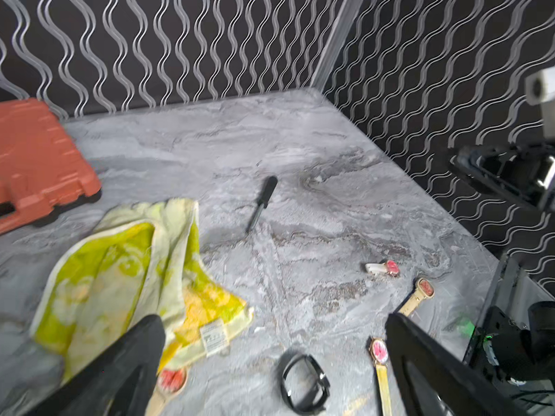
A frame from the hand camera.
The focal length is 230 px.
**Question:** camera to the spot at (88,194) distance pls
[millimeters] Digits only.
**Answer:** 327

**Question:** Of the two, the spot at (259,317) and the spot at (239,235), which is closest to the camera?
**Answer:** spot at (259,317)

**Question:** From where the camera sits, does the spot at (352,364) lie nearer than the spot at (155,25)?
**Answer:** Yes.

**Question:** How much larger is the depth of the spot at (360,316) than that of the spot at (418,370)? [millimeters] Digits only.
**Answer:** 314

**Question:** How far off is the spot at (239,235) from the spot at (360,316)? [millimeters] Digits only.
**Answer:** 239

